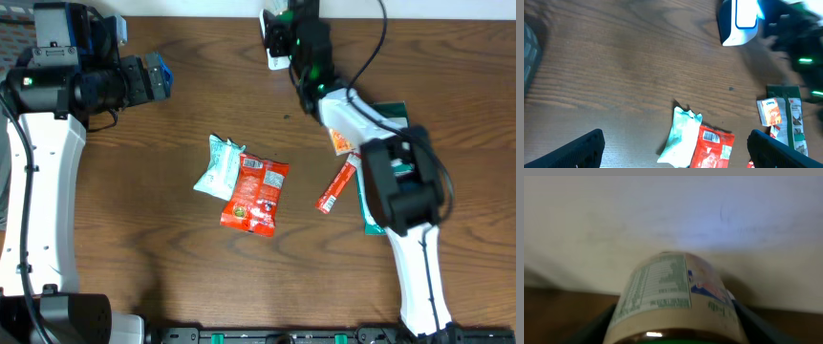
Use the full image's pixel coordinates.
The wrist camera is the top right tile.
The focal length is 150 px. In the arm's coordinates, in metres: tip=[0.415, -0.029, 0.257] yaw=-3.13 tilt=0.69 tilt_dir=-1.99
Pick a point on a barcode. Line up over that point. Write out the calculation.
Barcode: at (711, 137)
Spot straight below the gripper: (635, 116)
Gap right in the picture ≈ 0.179 m
Gap up in the picture ≈ -0.048 m
Picture right, in the arm's axes = (cos(yaw), sin(yaw)) = (cos(-3.13), sin(-3.13)) = (-1.000, -0.012)
Picture up, in the arm's axes = (-sin(yaw), cos(yaw)) = (0.012, -1.000)
Move = gap right × picture right + gap up × picture up = 0.179 × (-1.000, -0.012) + (-0.048) × (0.012, -1.000) = (-0.180, 0.046) m
Target = tip + move = (0.415, -0.029) + (-0.180, 0.046) = (0.235, 0.017) m
Distance to move = √((-0.180)² + 0.046²) = 0.186 m
Lined up before moving (within 0.02 m)? 0.186 ≥ 0.02, so no
